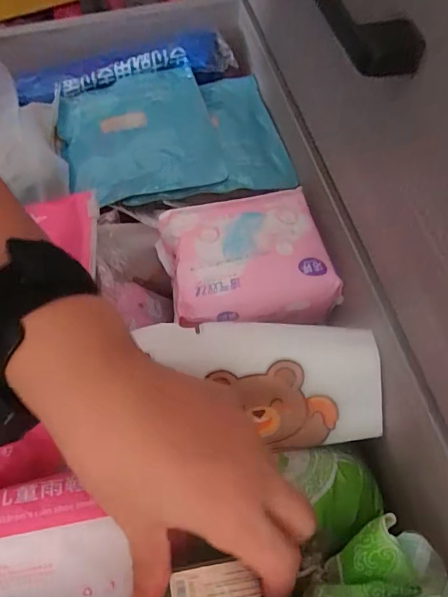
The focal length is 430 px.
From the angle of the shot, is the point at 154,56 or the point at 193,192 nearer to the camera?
the point at 193,192

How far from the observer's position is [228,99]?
17.01 inches

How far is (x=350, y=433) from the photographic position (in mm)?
263

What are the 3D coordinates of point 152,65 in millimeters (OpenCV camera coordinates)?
(-69, -221, 441)

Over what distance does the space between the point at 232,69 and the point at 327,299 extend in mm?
282

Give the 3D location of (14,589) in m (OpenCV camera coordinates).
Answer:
(-0.100, 0.139, 0.185)

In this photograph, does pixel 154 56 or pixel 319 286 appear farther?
pixel 154 56

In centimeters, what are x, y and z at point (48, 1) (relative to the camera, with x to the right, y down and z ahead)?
(-30.8, -51.1, 80.3)

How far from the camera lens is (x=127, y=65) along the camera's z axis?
0.439 m

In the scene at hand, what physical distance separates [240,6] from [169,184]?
21.0 cm

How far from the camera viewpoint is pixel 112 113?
402 mm

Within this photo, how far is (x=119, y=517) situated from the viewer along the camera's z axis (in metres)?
0.177

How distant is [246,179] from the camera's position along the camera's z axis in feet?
1.150

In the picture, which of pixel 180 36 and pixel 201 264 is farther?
pixel 180 36

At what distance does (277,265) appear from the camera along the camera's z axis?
28.3cm

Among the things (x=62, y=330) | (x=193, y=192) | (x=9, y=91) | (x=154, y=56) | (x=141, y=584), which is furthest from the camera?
(x=154, y=56)

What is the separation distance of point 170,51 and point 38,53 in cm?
13.6

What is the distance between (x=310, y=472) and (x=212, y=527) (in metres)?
0.098

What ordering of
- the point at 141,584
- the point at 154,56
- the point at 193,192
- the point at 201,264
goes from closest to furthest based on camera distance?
the point at 141,584 < the point at 201,264 < the point at 193,192 < the point at 154,56

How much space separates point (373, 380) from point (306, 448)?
6.0 centimetres

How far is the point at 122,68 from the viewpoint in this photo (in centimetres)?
44.0

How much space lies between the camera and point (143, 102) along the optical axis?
1.332 ft

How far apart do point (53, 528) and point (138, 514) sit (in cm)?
5.4
